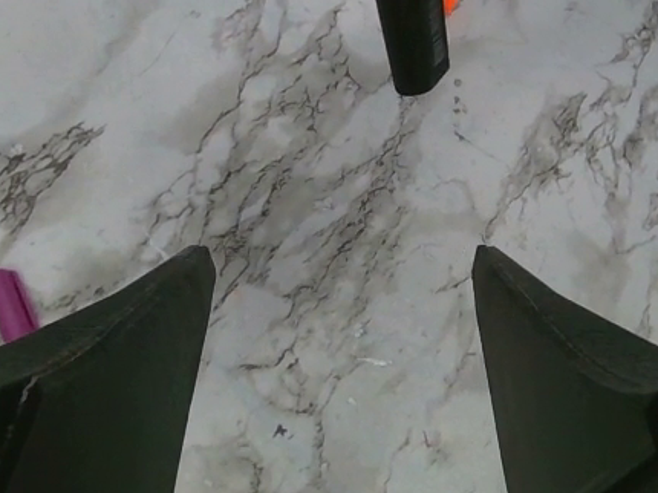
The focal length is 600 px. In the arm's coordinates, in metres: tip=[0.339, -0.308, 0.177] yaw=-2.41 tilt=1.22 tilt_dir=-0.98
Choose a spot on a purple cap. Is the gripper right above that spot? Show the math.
Purple cap: at (6, 296)
Spot straight below the gripper: (233, 320)
Error right in the image ≈ -0.097 m
Error up in the image ≈ 0.005 m
Image right, in the arm's axes = (cos(yaw), sin(yaw)) = (cos(-2.41), sin(-2.41)) = (-0.744, -0.668)
Image up, in the arm's axes = (-sin(yaw), cos(yaw)) = (0.668, -0.744)
Move = error right × image right + error up × image up = -0.097 × (-0.744, -0.668) + 0.005 × (0.668, -0.744) = (0.076, 0.061) m
New position = tip + move = (0.339, -0.308) + (0.076, 0.061) = (0.415, -0.247) m
Length of the move = √(0.076² + 0.061²) = 0.097 m
Lined up (within 0.02 m)? 0.097 ≥ 0.02, so no
